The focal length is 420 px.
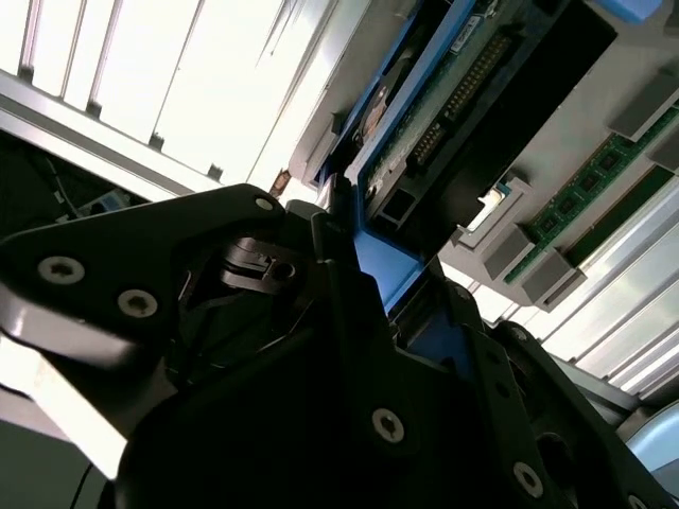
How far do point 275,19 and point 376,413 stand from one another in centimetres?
22.6

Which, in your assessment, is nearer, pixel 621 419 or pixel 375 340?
pixel 375 340

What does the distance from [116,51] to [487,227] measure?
0.808ft

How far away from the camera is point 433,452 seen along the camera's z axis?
0.236 ft

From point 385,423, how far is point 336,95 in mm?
217

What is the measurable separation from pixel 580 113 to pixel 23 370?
0.913ft

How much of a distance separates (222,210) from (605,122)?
24.3 cm

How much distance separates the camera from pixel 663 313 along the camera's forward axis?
1.051ft

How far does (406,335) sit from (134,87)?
0.729 feet

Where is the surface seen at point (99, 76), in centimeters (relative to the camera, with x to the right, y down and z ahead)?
(-14.1, -10.4, 24.4)

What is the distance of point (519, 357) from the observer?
0.382 feet

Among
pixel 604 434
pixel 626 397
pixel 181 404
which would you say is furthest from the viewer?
pixel 626 397

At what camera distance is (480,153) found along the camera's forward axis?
4.18 inches

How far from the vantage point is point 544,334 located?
1.099 ft

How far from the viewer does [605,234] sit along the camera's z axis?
271 millimetres

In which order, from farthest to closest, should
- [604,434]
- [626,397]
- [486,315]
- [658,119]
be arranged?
[626,397] > [486,315] > [658,119] > [604,434]

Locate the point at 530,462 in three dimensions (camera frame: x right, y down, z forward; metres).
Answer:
(0.034, 0.037, 0.072)

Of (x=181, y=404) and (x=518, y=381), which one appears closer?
(x=181, y=404)

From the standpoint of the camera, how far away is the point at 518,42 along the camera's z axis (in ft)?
0.315

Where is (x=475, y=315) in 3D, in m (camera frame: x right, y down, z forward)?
(0.039, 0.018, 0.119)

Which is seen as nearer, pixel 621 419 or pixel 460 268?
pixel 460 268

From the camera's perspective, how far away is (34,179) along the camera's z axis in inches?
45.26

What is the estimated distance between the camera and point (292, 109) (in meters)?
0.253
